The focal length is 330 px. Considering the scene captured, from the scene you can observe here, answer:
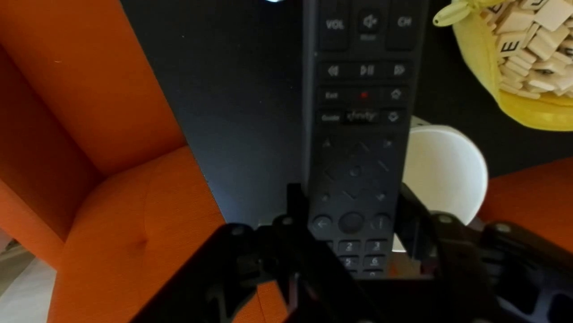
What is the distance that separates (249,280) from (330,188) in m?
0.052

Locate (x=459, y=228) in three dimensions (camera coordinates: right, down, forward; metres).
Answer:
(0.063, 0.024, 0.120)

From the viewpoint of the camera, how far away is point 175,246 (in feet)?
1.914

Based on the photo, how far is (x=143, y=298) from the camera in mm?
538

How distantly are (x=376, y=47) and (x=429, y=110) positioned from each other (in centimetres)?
20.0

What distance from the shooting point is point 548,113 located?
0.865 ft

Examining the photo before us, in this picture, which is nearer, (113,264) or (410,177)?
(410,177)

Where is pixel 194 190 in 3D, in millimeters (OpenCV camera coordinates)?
(-178, 53, 636)

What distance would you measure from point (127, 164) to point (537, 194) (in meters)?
0.834

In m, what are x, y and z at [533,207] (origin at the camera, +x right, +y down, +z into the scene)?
(0.355, 0.064, 0.473)

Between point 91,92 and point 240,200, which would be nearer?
point 240,200

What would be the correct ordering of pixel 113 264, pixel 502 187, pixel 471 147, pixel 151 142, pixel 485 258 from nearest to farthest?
pixel 485 258, pixel 471 147, pixel 502 187, pixel 113 264, pixel 151 142

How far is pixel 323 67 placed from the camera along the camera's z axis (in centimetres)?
12.5

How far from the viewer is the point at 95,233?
0.652 metres

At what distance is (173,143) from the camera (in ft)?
2.613

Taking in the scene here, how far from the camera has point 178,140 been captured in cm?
79.4

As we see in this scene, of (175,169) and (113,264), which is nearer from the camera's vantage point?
(113,264)

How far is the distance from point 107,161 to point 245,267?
2.671 feet

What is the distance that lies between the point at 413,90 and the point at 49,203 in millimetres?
757

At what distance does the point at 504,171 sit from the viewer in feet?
1.091

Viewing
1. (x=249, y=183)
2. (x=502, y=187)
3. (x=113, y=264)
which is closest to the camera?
(x=249, y=183)

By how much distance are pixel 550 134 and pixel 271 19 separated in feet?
0.934

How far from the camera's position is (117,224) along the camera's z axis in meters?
0.648
